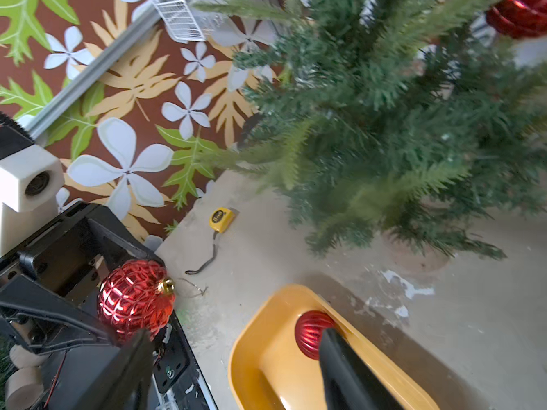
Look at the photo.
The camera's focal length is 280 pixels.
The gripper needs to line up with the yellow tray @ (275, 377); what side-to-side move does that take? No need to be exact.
2 inches to the right or so.
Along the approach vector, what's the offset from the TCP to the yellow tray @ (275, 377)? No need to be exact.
About 7 inches, forward only.
